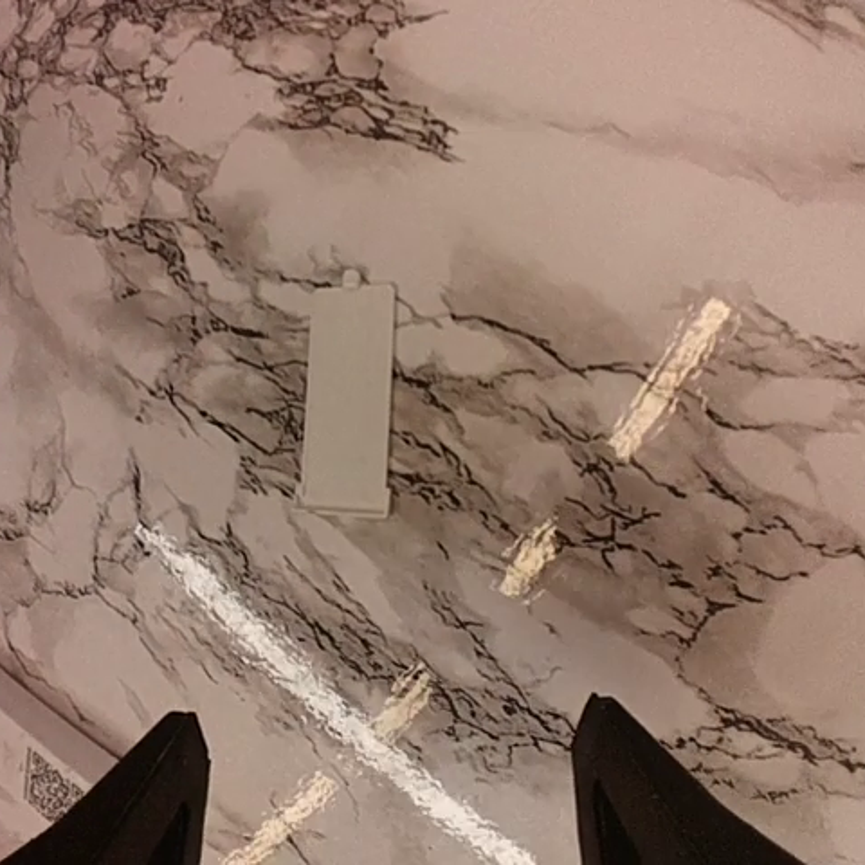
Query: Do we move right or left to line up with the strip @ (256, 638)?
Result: Left, no doubt.
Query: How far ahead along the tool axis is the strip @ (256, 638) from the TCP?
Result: 62 millimeters from the fingertips.
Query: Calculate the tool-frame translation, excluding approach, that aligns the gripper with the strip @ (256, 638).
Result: You'd move 36 millimeters left and 40 millimeters down.
